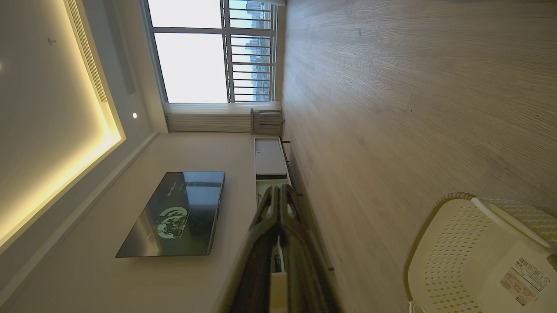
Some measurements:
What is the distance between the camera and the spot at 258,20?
Close to 12.4 feet.
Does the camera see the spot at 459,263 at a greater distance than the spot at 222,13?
No.
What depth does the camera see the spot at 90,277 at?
Somewhere near 5.5 feet.
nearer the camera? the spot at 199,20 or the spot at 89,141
Going with the spot at 89,141.
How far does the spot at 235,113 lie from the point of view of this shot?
12.7 feet or so.
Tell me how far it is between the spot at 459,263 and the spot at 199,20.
About 15.3 feet.
